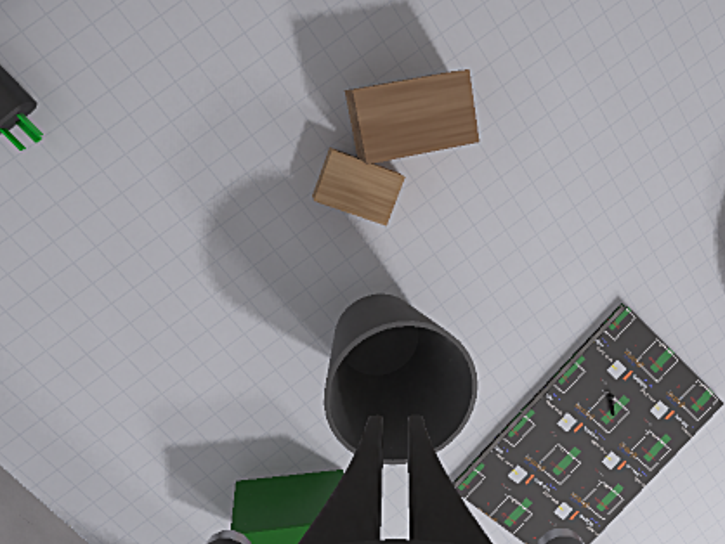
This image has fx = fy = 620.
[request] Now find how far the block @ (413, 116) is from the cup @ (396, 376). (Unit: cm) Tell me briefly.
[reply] 19cm
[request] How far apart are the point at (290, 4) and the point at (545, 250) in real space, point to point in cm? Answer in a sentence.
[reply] I'd say 24cm.
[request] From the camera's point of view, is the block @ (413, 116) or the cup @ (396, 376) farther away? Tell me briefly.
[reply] Probably the cup.
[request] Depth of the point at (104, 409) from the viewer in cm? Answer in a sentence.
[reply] Its depth is about 43cm.
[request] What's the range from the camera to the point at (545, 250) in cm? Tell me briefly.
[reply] Depth: 44cm.
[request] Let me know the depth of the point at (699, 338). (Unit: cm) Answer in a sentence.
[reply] That's 48cm.
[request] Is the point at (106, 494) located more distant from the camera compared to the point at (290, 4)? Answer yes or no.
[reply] Yes.
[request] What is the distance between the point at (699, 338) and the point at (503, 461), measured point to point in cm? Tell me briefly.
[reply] approx 19cm
